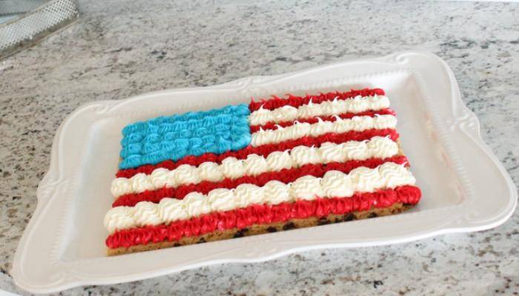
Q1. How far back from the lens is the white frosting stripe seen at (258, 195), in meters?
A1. Estimated at 0.734 m.

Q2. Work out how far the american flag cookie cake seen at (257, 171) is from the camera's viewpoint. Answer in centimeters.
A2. Somewhere near 76.6 cm.

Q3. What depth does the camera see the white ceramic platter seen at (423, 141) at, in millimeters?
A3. Estimated at 795 mm.

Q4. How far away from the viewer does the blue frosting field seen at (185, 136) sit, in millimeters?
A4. It's 818 mm away.

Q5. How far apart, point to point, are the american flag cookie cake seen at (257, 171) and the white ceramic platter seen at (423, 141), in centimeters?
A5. That's roughly 17.8 cm.

